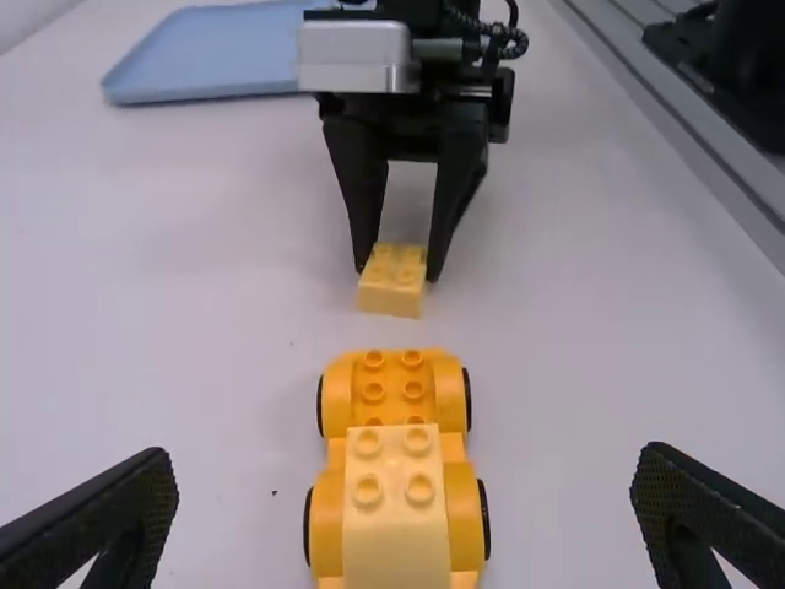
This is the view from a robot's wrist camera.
Right now, the pale block @ <395, 508> is 2.3 inches from the gripper tips.
